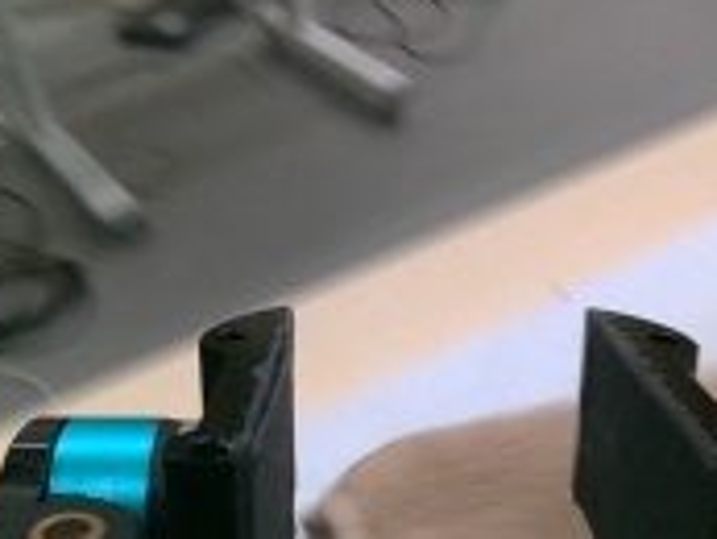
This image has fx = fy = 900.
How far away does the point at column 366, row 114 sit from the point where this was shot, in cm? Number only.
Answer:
184.3
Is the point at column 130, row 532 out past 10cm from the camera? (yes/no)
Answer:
No
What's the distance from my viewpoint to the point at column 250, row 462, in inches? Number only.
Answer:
2.9
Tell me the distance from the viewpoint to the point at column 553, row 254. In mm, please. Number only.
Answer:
404
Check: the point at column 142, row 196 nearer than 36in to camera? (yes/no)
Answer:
No
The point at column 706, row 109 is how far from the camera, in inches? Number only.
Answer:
67.7
